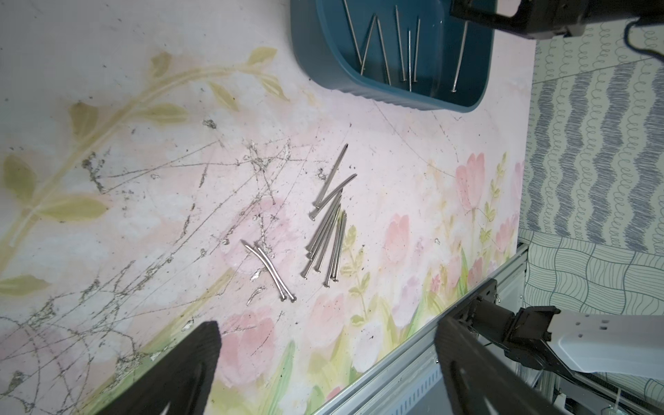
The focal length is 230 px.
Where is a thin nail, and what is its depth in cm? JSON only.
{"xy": [328, 180], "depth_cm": 25.1}
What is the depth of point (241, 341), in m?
0.221
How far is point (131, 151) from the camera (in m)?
0.159
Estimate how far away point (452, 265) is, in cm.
42.8
